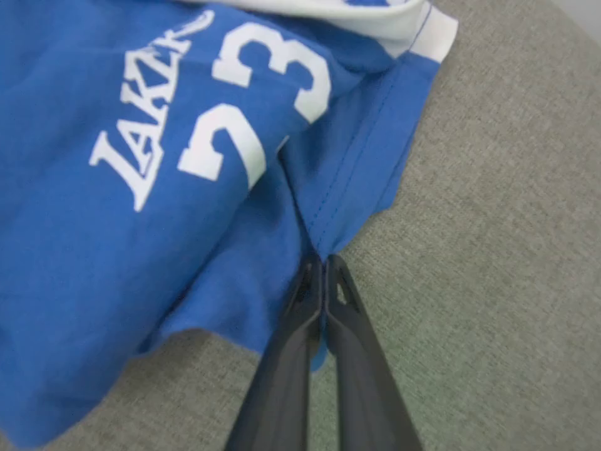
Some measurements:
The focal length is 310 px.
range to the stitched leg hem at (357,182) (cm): 11
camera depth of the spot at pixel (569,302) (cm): 12
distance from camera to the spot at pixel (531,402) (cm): 12
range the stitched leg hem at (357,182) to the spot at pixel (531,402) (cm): 12
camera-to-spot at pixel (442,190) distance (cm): 12
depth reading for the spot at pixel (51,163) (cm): 8
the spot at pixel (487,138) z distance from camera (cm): 13
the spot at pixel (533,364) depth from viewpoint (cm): 12
